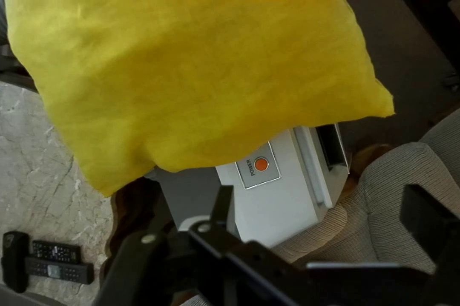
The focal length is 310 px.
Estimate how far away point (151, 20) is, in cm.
22.6
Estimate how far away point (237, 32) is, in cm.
23.5
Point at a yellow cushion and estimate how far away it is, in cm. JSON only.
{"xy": [199, 85], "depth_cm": 25.0}
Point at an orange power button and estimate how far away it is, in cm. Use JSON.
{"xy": [261, 164], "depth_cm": 38.2}
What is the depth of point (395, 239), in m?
0.733
